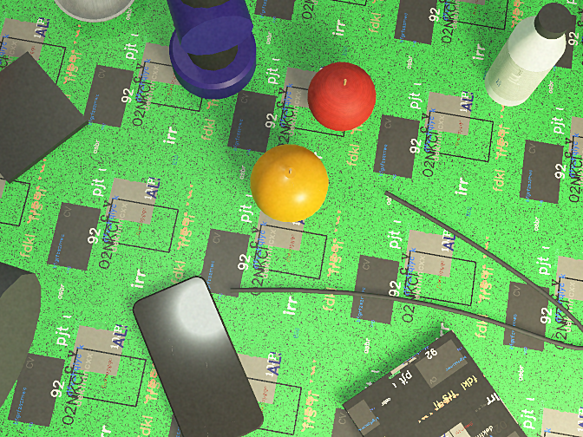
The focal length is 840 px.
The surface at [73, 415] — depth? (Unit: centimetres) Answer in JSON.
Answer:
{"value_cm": 79.8}
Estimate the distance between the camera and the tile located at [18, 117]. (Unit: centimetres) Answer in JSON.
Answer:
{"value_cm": 85.9}
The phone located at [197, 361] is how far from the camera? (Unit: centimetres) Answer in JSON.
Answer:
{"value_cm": 80.5}
